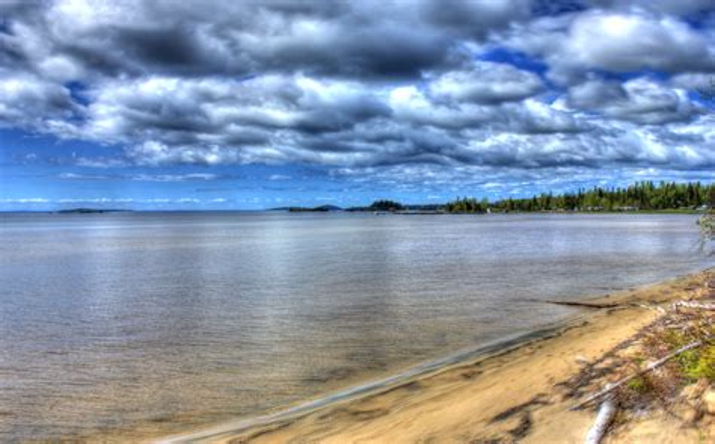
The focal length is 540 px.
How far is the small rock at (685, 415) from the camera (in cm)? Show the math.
Edge pixels: (671, 408), (702, 418)
Actual span ≈ 39.2 cm
Apparent span = √((702 - 671)² + (418 - 408)²) = 33 px
Depth = focal length · actual span / apparent span = 540 · 39.2 / 33 = 641.5 cm
